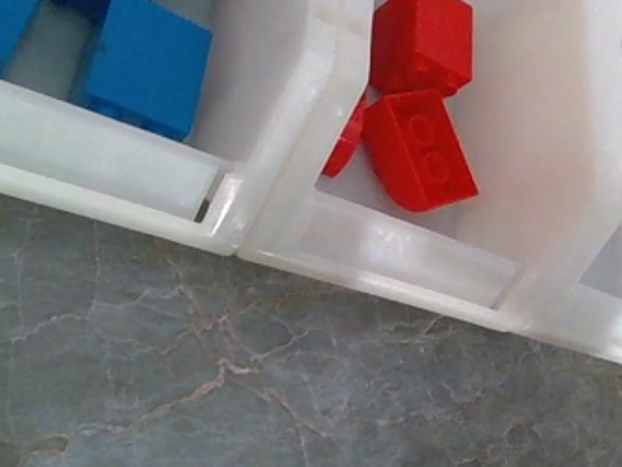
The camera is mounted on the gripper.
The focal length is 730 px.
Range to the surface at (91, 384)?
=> about 8.8 in
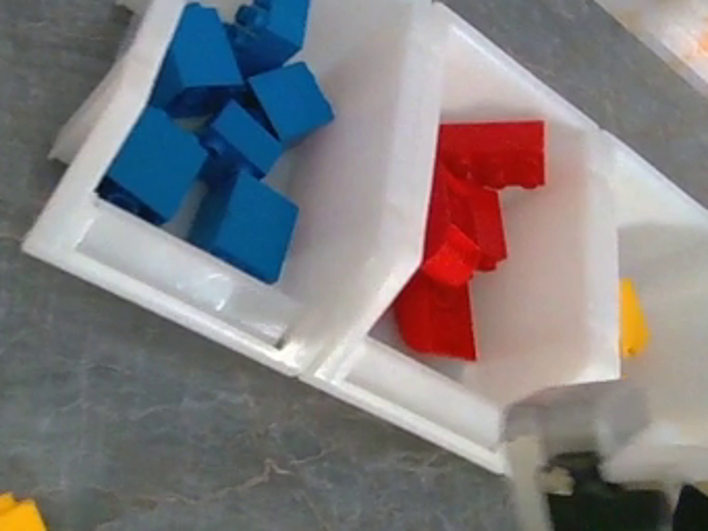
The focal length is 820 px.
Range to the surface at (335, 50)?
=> about 15.6 in
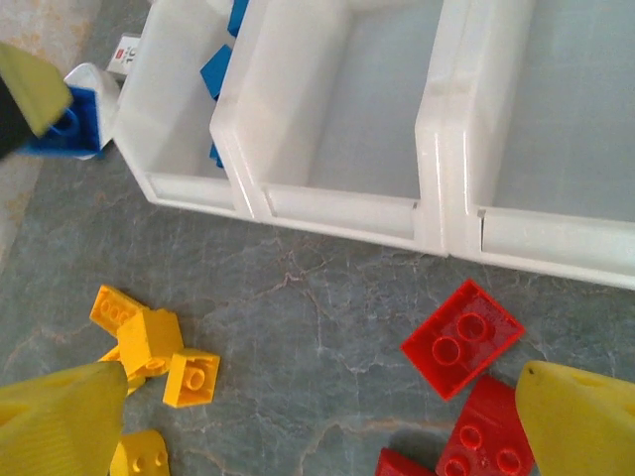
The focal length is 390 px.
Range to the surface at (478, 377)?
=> about 7.4 in
